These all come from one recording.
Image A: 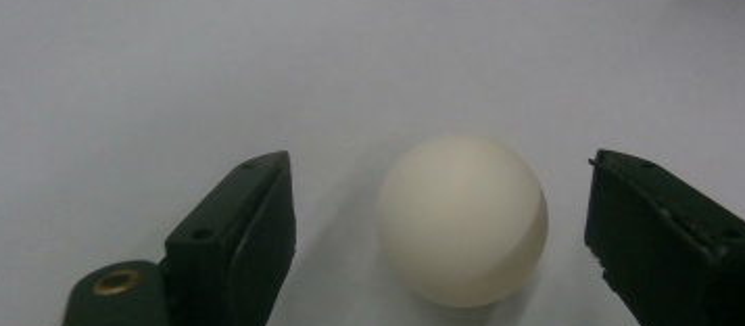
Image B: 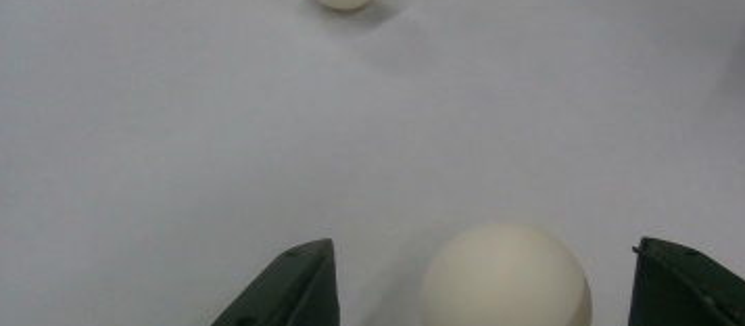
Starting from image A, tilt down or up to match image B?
Up.
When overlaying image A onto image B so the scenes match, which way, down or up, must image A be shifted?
Down.
